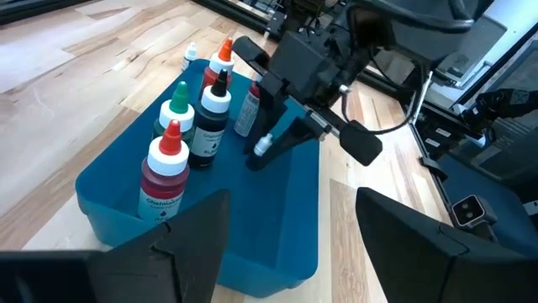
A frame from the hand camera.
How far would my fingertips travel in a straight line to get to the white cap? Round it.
My estimate: 18 cm.

